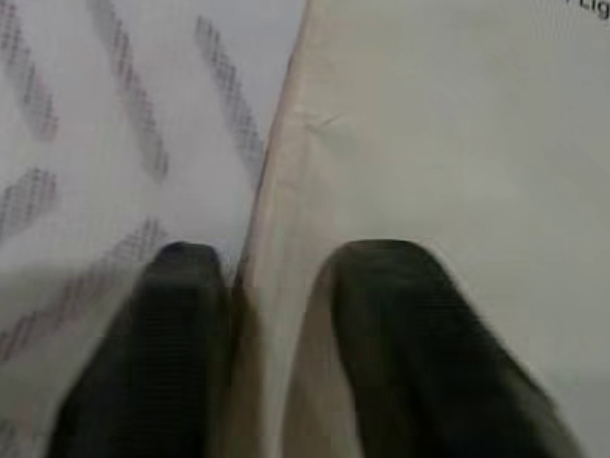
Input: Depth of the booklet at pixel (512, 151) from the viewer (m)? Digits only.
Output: 0.121
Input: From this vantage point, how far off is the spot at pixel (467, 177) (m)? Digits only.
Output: 0.118
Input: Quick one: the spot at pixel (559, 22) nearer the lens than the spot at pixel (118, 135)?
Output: No
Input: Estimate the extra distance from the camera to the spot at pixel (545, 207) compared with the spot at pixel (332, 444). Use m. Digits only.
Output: 0.021
